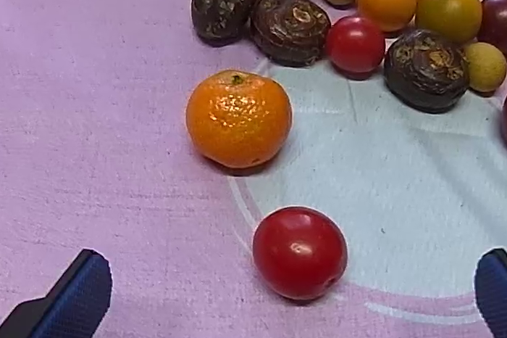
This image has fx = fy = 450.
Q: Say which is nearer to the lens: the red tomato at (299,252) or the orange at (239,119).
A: red tomato
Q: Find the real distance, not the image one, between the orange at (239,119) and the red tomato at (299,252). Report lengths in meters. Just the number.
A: 0.057
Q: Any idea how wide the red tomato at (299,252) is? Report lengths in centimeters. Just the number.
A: 3.1
